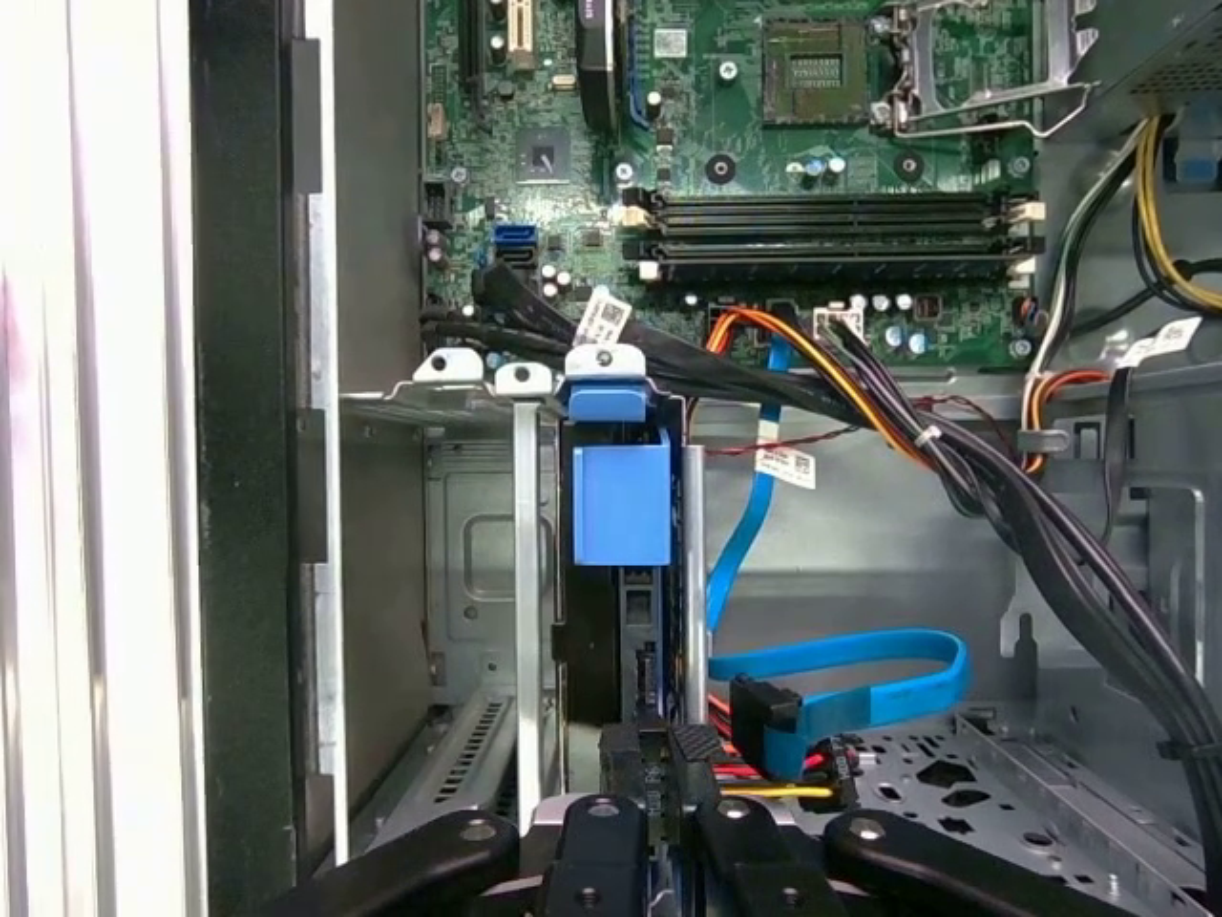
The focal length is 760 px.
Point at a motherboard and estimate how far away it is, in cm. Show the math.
Position in the image: (694, 157)
Edges: (424, 185), (1035, 185)
Span in pixels = 1035 - 424 = 611 px
True span ~ 24.4 cm
Depth = focal length * true span / span in pixels = 760 * 24.4 / 611 = 30.4 cm
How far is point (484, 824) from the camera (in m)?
0.107
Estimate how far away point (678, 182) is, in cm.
30.4
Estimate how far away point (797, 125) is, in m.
0.302
